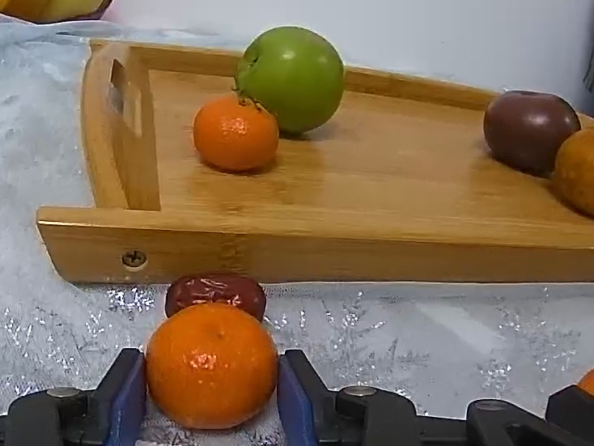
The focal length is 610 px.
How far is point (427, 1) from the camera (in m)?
0.76
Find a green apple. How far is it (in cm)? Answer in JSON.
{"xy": [290, 79], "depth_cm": 30.7}
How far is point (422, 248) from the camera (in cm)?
21.2
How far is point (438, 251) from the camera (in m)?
0.21
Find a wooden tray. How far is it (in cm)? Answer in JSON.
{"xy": [383, 228], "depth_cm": 21.1}
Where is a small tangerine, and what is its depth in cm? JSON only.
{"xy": [235, 132], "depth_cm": 27.1}
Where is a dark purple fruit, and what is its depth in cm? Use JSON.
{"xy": [529, 129], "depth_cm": 33.2}
